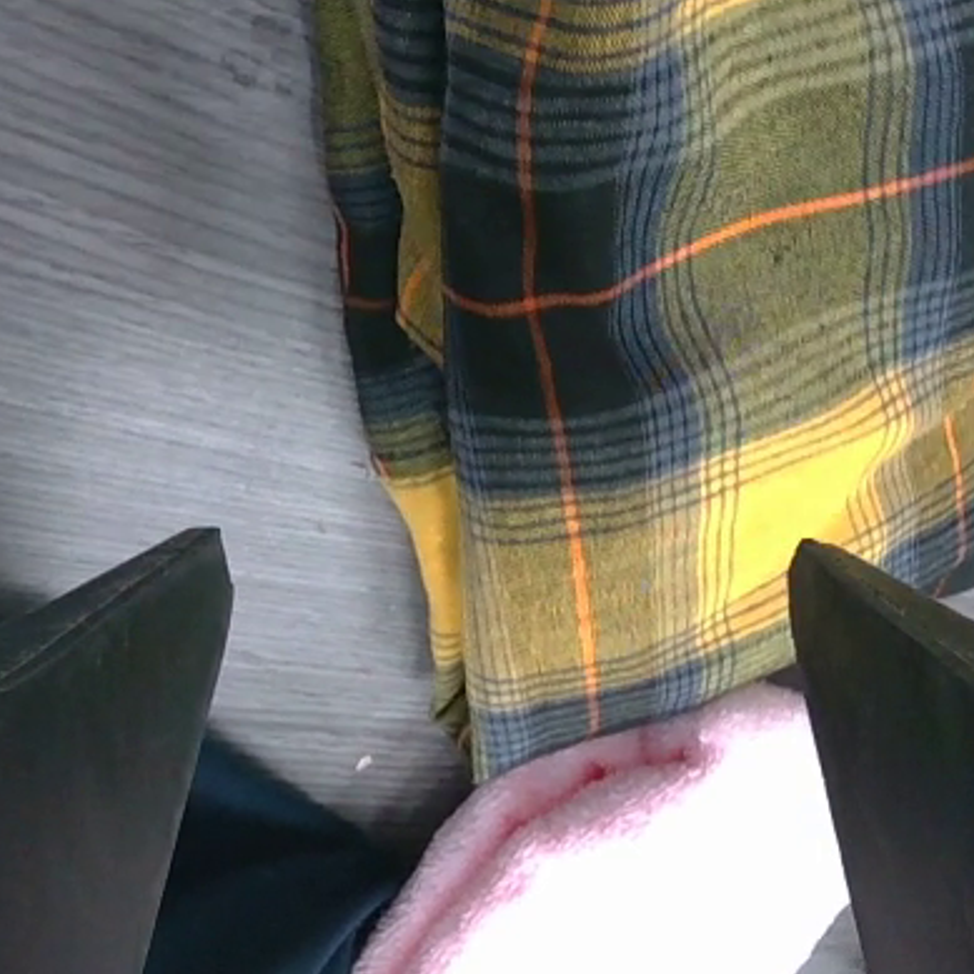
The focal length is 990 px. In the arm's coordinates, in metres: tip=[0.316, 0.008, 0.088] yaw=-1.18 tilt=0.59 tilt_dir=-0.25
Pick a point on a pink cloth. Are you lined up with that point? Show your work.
Pink cloth: at (597, 865)
Where the gripper would land: (446, 474)
Offset right in the picture ≈ 0.036 m
Offset up in the picture ≈ -0.112 m
Picture right, in the arm's axes = (cos(yaw), sin(yaw)) = (cos(-1.18), sin(-1.18)) = (0.381, -0.925)
Picture up, in the arm's axes = (-sin(yaw), cos(yaw)) = (0.925, 0.381)
Move = offset right × picture right + offset up × picture up = 0.036 × (0.381, -0.925) + (-0.112) × (0.925, 0.381) = (-0.090, -0.076) m
Goal = tip + move = (0.316, 0.008) + (-0.090, -0.076) = (0.226, -0.068) m
Distance to move = √((-0.090)² + (-0.076)²) = 0.118 m
Lined up (within 0.02 m)? 0.118 ≥ 0.02, so no
